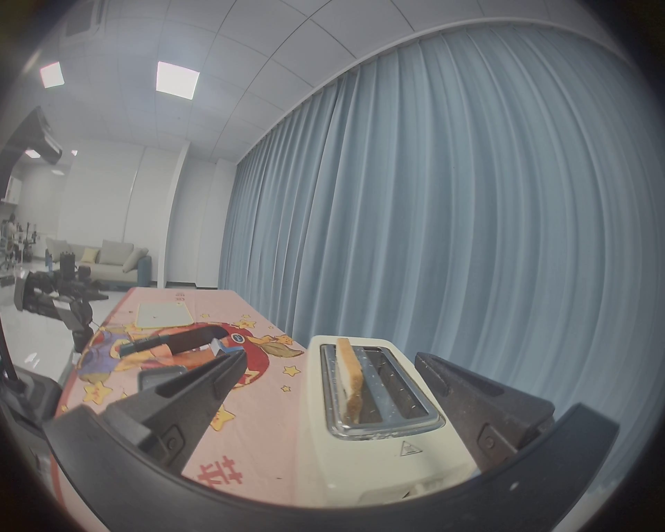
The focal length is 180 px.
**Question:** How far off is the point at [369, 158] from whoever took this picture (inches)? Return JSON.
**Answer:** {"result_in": 38.5}

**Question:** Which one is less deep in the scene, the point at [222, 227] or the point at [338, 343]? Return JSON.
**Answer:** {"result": "point at [338, 343]"}

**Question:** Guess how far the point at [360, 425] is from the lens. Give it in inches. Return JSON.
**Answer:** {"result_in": 4.1}

